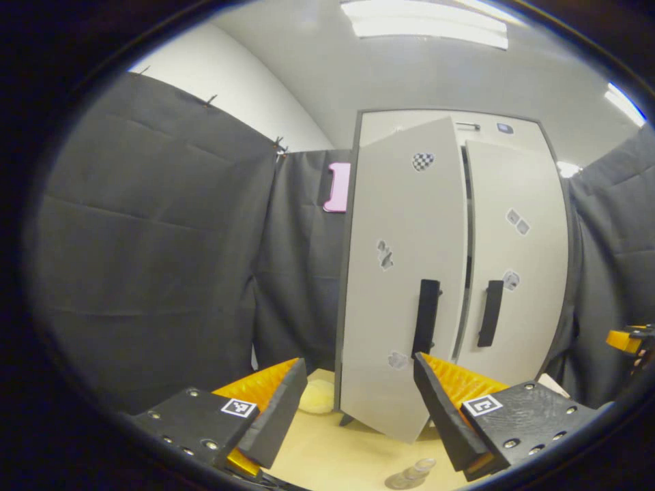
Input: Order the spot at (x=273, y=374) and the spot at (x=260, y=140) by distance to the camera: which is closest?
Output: the spot at (x=273, y=374)
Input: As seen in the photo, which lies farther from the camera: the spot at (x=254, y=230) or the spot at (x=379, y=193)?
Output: the spot at (x=254, y=230)
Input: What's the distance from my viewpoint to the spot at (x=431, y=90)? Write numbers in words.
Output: one hundred forty-seven centimetres
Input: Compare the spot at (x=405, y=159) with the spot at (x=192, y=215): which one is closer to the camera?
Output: the spot at (x=405, y=159)
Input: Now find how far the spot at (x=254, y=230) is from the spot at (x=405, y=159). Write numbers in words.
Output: ninety-five centimetres
